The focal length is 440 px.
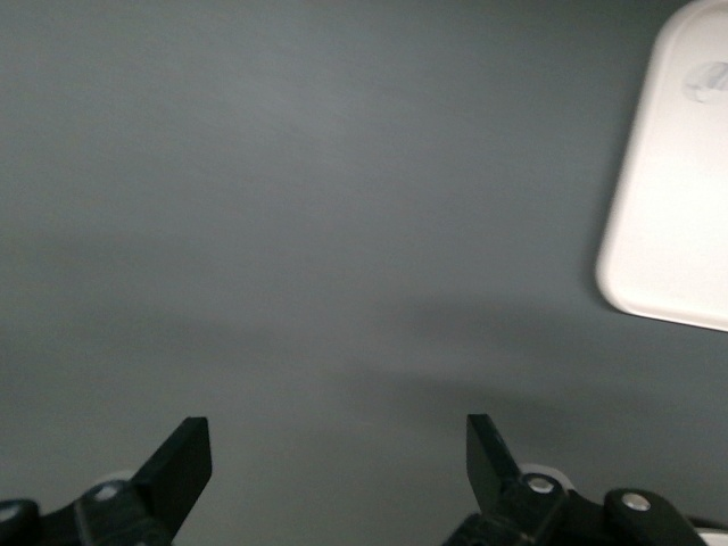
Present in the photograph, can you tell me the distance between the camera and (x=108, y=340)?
401 millimetres

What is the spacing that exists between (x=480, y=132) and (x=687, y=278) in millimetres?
194

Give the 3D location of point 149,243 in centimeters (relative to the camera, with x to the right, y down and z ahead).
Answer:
(-18.9, -2.9, 38.1)

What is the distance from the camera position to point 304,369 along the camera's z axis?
384mm

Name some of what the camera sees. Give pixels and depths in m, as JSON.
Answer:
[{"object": "tray", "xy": [677, 193], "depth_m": 0.326}]

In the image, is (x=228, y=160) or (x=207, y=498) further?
(x=207, y=498)

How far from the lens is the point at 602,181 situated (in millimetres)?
332

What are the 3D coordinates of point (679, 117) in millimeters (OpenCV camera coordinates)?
(227, -116, 318)

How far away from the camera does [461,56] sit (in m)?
0.328

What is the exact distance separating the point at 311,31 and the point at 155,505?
1.099 ft

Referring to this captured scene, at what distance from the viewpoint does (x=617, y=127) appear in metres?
0.325

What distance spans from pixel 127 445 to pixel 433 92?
419 millimetres

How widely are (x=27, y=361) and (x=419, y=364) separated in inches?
14.49

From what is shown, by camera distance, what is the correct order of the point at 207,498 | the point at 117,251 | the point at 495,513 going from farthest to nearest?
the point at 207,498, the point at 117,251, the point at 495,513

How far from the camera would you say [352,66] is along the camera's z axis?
1.110 feet

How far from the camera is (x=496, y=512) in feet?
0.313

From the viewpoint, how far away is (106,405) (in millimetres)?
413

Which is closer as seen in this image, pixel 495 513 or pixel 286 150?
pixel 495 513
